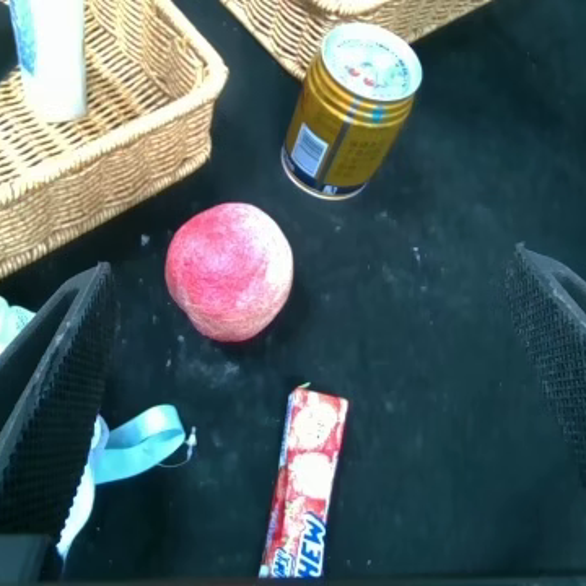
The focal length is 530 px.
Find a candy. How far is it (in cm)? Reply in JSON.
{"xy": [316, 412], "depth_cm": 27.6}
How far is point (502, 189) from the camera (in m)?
0.396
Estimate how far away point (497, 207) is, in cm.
38.7
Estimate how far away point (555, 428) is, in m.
0.319
